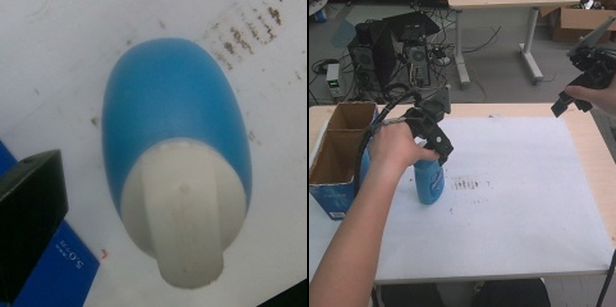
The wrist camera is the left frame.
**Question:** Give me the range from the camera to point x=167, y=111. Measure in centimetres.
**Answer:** 8.3

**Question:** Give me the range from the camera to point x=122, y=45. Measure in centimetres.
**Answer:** 24.1

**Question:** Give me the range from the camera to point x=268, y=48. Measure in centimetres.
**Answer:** 23.5

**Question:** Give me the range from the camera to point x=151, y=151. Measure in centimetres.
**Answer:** 7.3

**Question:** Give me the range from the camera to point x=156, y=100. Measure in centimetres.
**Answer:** 8.6

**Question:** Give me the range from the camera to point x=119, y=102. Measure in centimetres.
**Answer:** 9.4

